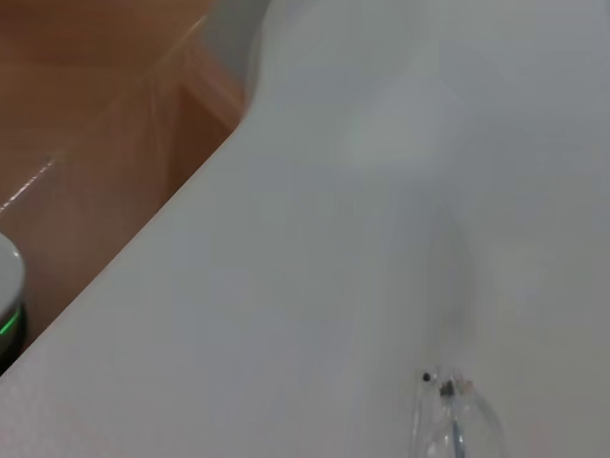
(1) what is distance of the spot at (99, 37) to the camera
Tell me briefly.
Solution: The spot at (99, 37) is at a depth of 106.5 cm.
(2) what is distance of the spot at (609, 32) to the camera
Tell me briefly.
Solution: The spot at (609, 32) is at a depth of 34.6 cm.
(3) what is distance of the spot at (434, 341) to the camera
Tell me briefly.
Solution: The spot at (434, 341) is at a depth of 25.3 cm.
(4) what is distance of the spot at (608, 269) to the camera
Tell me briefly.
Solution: The spot at (608, 269) is at a depth of 29.8 cm.
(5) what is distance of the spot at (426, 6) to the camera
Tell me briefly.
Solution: The spot at (426, 6) is at a depth of 29.9 cm.
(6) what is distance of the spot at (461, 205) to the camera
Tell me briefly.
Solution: The spot at (461, 205) is at a depth of 27.6 cm.
